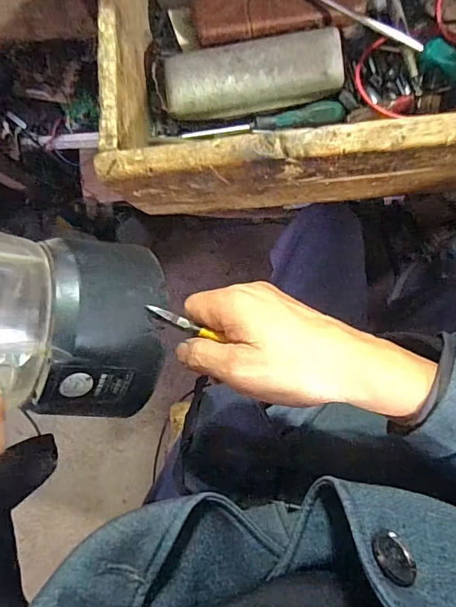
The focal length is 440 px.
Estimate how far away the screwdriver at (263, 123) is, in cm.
39.1
